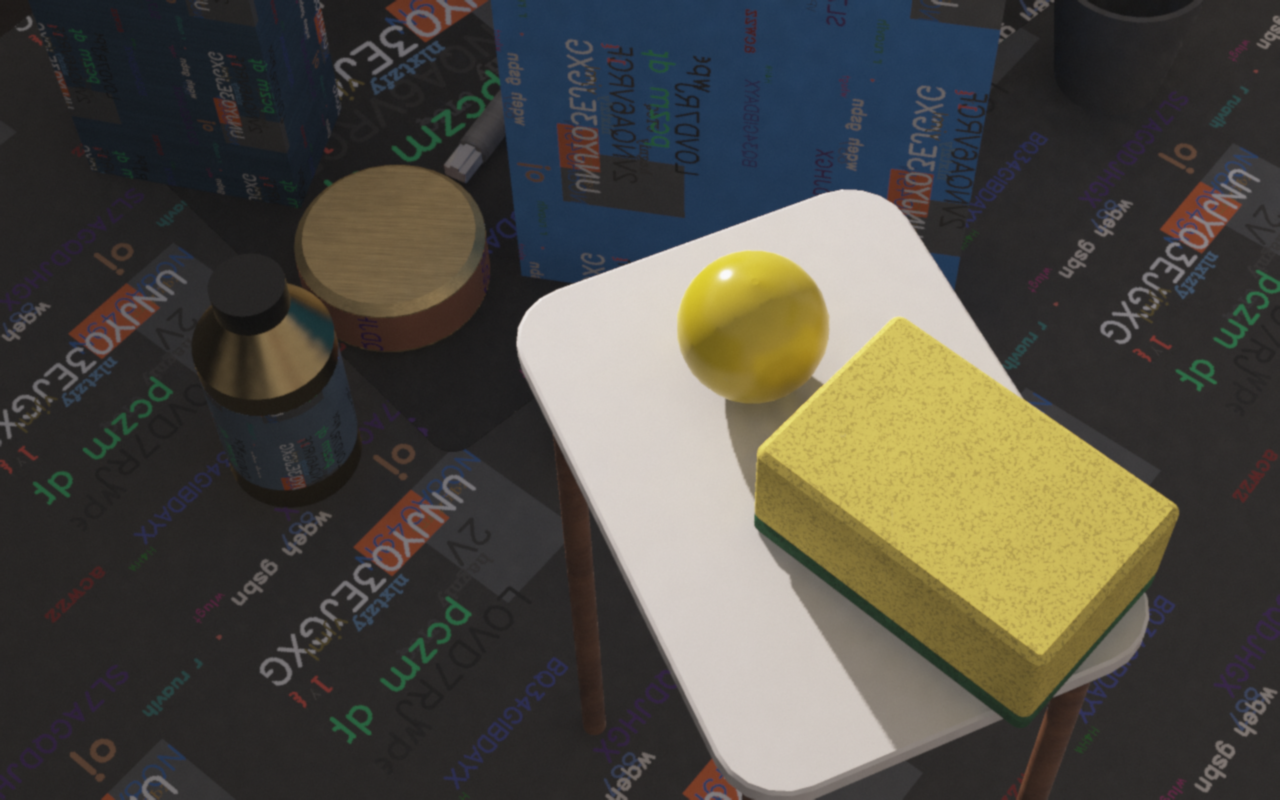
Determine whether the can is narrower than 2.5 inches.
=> no
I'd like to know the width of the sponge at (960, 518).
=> ~3.9 inches
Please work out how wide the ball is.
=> ~1.7 inches
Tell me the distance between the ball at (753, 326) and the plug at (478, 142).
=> ~17.5 inches
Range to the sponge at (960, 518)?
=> ~20.9 inches
